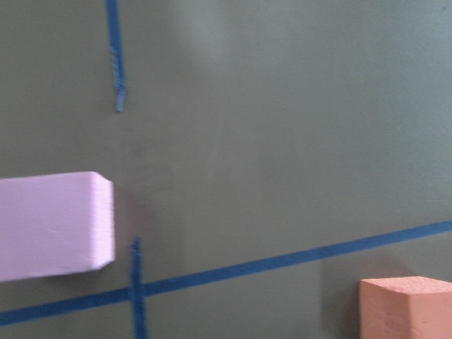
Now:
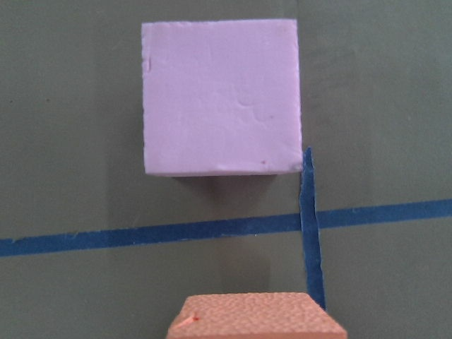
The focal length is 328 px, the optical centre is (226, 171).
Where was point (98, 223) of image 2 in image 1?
out of view
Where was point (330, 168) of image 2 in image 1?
[153, 250]
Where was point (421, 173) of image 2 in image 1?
[221, 249]
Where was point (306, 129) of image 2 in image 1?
[135, 222]
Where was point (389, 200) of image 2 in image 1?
[198, 271]
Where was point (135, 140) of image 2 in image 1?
out of view
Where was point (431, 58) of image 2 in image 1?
[225, 165]
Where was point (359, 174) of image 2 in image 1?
[175, 253]
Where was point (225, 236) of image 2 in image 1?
[70, 312]
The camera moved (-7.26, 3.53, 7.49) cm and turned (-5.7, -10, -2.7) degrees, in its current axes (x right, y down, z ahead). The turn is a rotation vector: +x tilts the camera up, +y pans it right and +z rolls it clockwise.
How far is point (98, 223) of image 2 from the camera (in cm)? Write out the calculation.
Match in image 1: out of view, so can't triangulate
Estimated depth ≈ 18.5 cm
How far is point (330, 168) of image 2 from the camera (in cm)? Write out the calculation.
Match in image 1: (153, 250)
Lens distortion: small
Corrected for the turn = (153, 250) rotated by (5.7, 10, 2.7) degrees = (209, 213)
Disparity in x = 209 - 330 = -121 px
Pixels from centre = 209 - 226 = -17 px
Depth = (focal length * move right - pixels from centre * move ahead) / disparity = (328 * (-7.26) - (-17) * 7.49) / (-121) = (-2381.28 - (-127.33)) / (-121) = -2253.95 / (-121) = 18.6 cm
